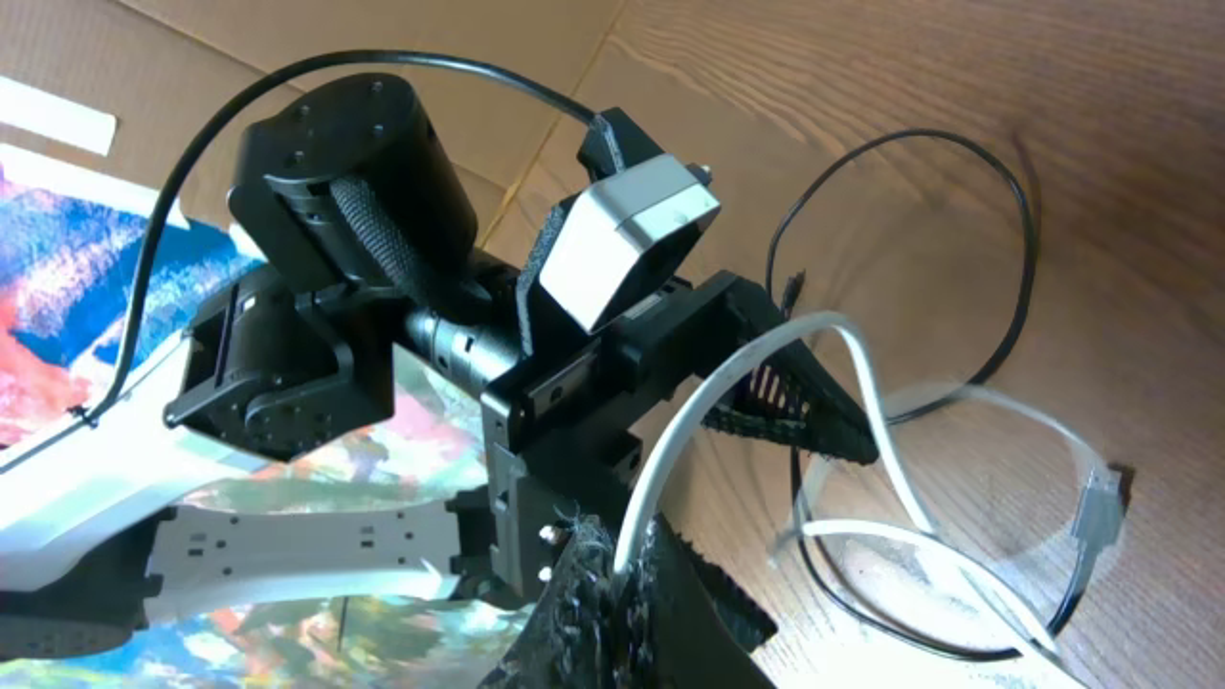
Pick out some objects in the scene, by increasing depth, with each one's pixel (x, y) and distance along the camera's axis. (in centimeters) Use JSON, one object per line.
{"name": "black cable", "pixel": [1072, 596], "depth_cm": 32.3}
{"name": "black cable", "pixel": [1007, 343], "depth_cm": 37.9}
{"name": "cardboard box", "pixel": [161, 67], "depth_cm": 69.1}

